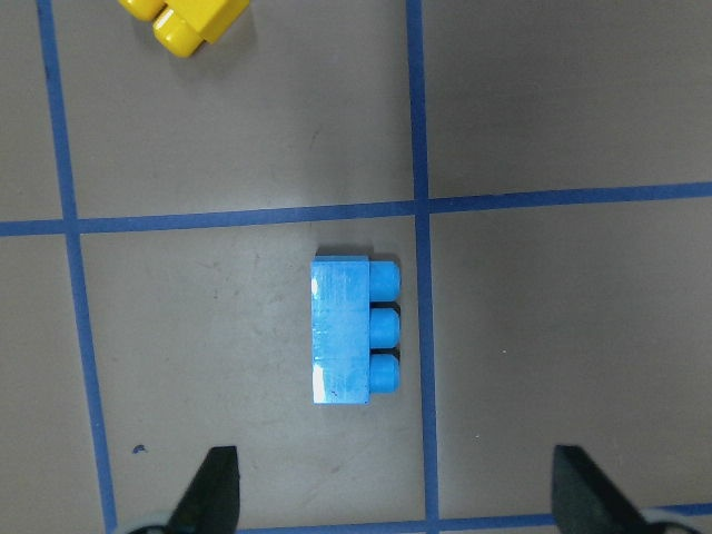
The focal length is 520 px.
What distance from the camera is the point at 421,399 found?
0.373m

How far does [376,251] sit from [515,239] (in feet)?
0.314

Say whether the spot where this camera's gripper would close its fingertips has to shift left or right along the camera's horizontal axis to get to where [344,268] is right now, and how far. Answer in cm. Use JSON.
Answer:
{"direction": "left", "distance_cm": 2.2}

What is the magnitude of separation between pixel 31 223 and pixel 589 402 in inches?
16.18

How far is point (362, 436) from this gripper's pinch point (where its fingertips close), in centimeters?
22.7

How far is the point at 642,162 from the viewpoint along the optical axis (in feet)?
1.136

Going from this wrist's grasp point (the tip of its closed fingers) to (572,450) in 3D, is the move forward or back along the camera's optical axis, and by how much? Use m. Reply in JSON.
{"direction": "back", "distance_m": 0.021}

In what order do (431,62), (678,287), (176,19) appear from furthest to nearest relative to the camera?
(678,287) → (431,62) → (176,19)

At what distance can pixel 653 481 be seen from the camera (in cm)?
38.3

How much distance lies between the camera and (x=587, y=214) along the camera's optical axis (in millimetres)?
352

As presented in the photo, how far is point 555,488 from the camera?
0.472 feet

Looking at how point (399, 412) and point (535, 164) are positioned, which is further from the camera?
point (399, 412)

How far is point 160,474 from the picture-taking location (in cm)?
38.2

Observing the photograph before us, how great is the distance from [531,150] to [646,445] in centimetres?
23.3

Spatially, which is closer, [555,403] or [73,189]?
[73,189]

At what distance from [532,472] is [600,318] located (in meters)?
0.124

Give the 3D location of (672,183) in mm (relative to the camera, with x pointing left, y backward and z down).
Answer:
(-212, -348, -58)

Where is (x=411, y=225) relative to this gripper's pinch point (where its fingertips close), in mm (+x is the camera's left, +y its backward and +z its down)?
(-23, -193, -88)

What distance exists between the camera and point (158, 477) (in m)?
0.382

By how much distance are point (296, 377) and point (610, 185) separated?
254mm

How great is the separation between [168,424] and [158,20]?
0.891 feet

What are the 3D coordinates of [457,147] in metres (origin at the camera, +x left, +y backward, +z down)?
(-0.066, -0.345, -0.081)

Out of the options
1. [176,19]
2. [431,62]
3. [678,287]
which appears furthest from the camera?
[678,287]

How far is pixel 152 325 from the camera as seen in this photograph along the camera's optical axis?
0.364 metres

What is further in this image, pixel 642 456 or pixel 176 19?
pixel 642 456

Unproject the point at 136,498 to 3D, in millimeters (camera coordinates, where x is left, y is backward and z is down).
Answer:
(166, -385, 172)

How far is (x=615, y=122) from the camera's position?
1.122ft
